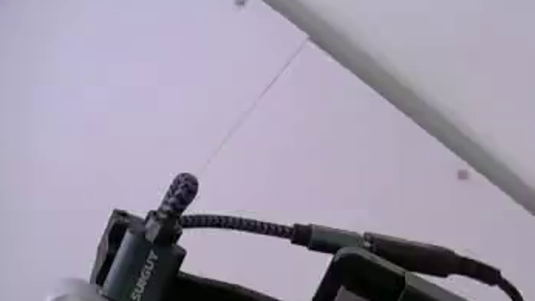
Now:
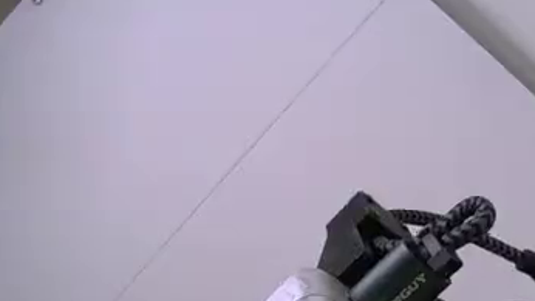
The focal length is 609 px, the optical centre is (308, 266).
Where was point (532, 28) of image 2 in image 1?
[430, 80]
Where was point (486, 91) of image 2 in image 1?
[394, 141]
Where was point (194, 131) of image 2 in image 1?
[109, 198]
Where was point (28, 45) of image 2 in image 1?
out of view
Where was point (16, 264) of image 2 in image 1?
out of view
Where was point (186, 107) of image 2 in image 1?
[99, 174]
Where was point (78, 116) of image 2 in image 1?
out of view
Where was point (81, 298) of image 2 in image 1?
out of view
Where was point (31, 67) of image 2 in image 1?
out of view
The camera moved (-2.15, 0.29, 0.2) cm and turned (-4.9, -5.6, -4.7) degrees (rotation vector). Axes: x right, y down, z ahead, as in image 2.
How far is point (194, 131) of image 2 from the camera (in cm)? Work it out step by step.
In image 1: (109, 198)
Lens distortion: small
With the camera's turn undone = (109, 198) rotated by (4.9, 5.6, 4.7) degrees = (179, 134)
Parallax in x = 179 - 194 = -15 px
Pixels from centre = 179 - 308 = -129 px
Depth = (focal length × move right - pixels from centre × move ahead) / parallax = (609 × (-2.15) - (-129) × 0.2) / (-15) = (-1309.35 - (-25.8)) / (-15) = -1283.55 / (-15) = 85.6 cm
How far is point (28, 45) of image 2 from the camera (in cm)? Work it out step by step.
In image 1: out of view, so can't triangulate
Estimated depth ≈ 83.5 cm
